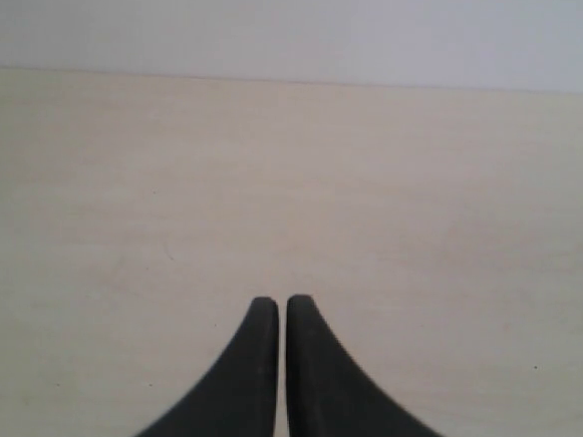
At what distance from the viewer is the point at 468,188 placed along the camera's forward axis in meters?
0.469

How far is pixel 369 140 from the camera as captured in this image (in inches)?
21.13

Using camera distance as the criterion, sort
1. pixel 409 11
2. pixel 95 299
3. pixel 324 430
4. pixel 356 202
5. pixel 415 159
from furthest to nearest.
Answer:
pixel 409 11, pixel 415 159, pixel 356 202, pixel 95 299, pixel 324 430

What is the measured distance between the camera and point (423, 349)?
0.326 m

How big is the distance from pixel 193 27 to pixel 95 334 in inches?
17.00

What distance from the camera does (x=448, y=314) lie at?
34.9 centimetres

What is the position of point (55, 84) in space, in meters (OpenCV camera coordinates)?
(-0.302, -0.172, 0.629)

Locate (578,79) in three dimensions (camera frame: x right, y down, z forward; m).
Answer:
(0.368, -0.179, 0.638)

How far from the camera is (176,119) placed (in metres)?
0.563

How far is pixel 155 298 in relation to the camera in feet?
1.157

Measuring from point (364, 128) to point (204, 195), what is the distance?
8.36 inches

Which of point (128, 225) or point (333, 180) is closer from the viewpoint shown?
point (128, 225)

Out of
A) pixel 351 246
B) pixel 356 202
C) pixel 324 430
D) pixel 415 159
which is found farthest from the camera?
pixel 415 159

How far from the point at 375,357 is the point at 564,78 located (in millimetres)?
511

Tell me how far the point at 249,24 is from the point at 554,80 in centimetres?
39.8

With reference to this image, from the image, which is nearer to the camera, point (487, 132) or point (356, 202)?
point (356, 202)

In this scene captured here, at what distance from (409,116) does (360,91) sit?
0.280 ft

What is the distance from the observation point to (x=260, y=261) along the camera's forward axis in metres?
0.385

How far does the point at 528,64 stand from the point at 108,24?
53.5 centimetres

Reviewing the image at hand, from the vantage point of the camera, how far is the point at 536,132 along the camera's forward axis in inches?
22.08

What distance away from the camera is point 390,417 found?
0.070 metres

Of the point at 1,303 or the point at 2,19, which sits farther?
the point at 2,19

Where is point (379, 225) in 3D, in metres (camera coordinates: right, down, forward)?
(0.075, 0.005, 0.423)
